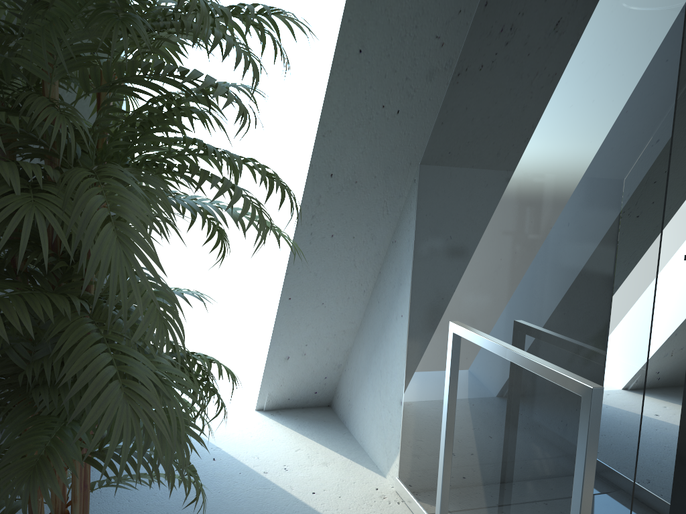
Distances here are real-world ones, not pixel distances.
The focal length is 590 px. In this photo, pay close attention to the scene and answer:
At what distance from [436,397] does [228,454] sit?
1127mm

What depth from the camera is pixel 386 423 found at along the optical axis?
262 cm

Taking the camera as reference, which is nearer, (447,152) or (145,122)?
(145,122)

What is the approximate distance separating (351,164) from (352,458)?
1396 millimetres

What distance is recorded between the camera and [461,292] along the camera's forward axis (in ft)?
6.59

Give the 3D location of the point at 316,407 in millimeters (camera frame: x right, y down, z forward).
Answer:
(-153, 869, 3433)

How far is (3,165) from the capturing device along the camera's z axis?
880 millimetres

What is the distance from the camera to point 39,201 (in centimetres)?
90

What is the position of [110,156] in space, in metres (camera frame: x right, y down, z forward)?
(-0.49, -0.21, 1.25)

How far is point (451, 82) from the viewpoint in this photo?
82.9 inches

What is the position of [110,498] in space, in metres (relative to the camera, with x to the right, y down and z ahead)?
(-0.91, 0.94, 2.32)

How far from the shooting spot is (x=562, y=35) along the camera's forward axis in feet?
5.02

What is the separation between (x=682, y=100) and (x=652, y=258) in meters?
1.48

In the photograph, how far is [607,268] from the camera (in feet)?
4.47

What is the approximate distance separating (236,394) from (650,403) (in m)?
2.16

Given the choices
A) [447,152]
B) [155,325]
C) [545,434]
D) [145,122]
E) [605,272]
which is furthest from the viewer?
[447,152]

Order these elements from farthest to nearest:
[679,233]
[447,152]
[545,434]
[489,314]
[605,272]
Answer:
[679,233] → [447,152] → [489,314] → [545,434] → [605,272]

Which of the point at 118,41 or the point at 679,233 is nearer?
the point at 118,41

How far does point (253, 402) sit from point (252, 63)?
2.58 meters

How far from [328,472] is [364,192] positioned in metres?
1.25

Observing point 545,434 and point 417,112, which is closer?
point 545,434

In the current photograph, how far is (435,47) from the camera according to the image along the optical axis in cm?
202

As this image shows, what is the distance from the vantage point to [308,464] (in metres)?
2.70
